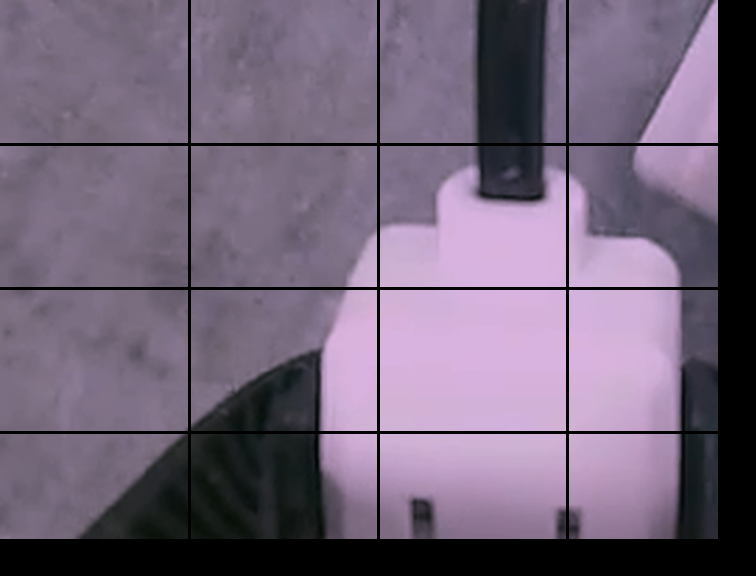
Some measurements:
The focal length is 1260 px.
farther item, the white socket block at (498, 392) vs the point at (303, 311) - The point at (303, 311).
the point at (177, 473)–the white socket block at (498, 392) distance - 1.1 inches.
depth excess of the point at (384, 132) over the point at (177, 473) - 3.2 inches.
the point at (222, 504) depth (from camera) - 4.3 inches.
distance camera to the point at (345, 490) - 4.7 inches.
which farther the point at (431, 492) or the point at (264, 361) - The point at (264, 361).
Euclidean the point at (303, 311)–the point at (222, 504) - 3.4 inches.
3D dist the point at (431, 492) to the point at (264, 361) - 3.1 inches.
